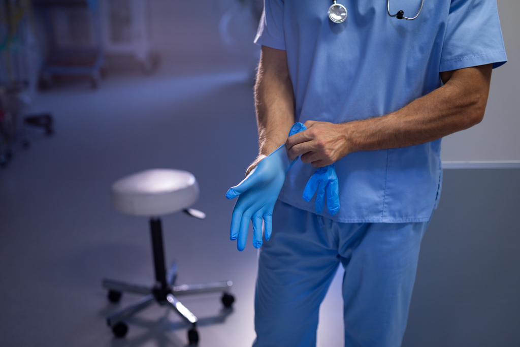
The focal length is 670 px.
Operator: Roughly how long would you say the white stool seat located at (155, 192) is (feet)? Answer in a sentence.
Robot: I'd say 0.9 feet.
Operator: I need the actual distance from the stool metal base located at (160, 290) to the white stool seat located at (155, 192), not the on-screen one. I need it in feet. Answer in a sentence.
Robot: It comes to 1.2 feet.
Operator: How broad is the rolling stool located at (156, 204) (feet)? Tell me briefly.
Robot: About 1.4 feet, judging by the image.
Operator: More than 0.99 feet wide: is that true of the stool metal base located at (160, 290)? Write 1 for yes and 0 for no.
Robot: 1
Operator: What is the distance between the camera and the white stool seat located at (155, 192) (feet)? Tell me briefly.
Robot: 7.2 feet or so.
